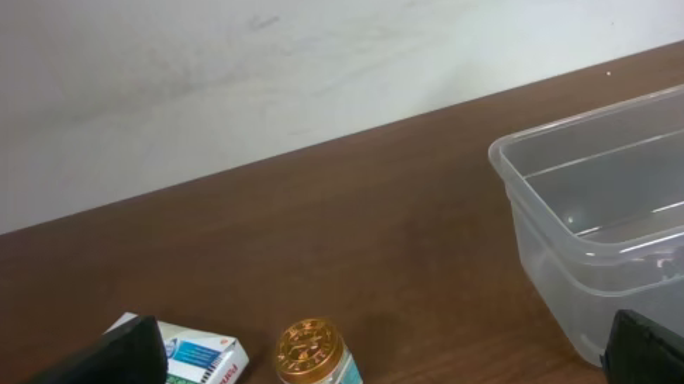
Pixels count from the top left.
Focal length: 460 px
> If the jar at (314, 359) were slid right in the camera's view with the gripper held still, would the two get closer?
yes
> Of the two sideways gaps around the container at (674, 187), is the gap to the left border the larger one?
yes
